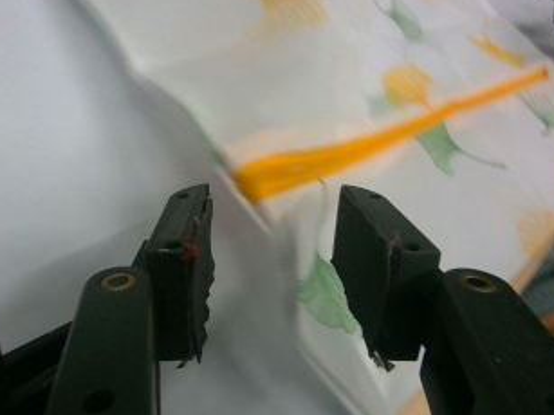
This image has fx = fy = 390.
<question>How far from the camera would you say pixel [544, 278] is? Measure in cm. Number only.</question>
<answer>39.9</answer>
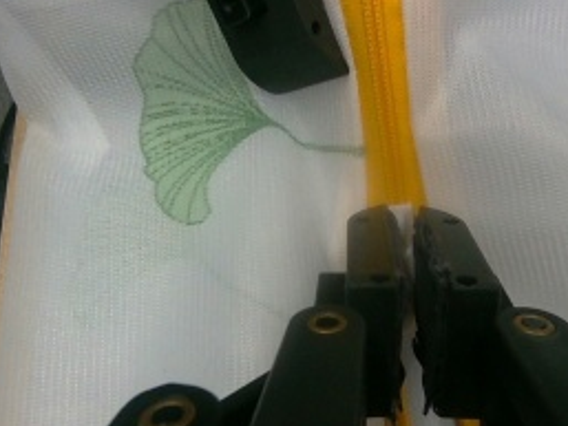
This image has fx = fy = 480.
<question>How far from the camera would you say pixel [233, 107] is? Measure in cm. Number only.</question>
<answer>11.2</answer>
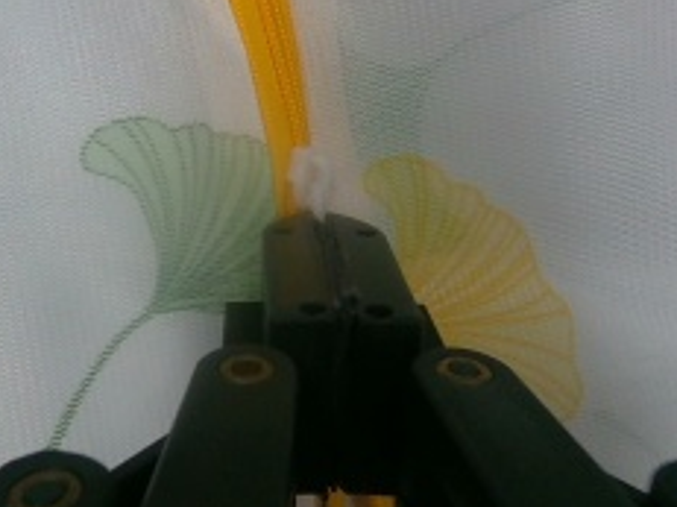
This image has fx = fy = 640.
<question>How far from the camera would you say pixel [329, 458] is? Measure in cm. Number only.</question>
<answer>8.2</answer>
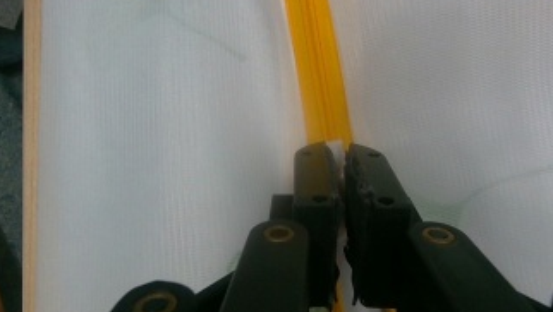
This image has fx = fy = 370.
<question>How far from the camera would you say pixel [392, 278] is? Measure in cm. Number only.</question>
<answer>7.6</answer>
